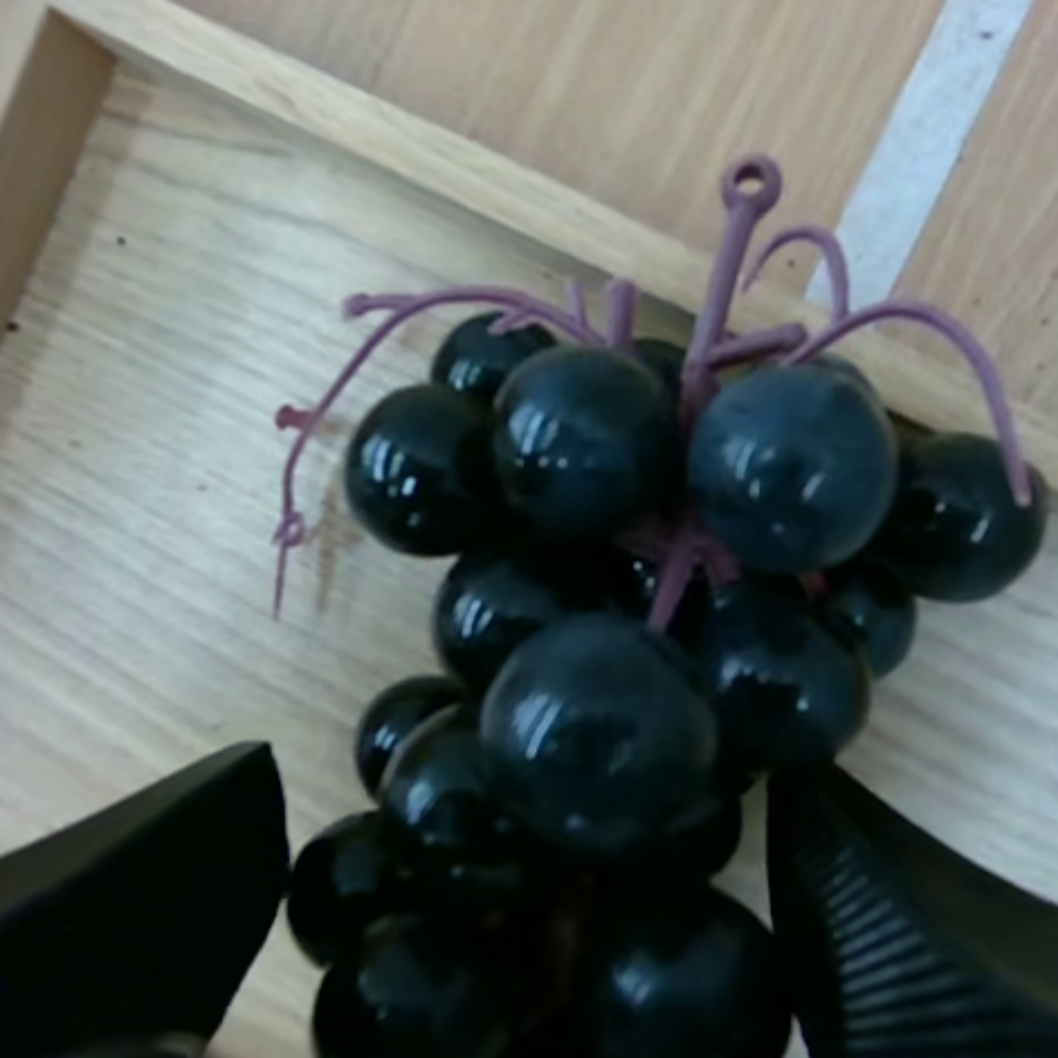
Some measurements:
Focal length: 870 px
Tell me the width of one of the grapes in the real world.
0.8 in

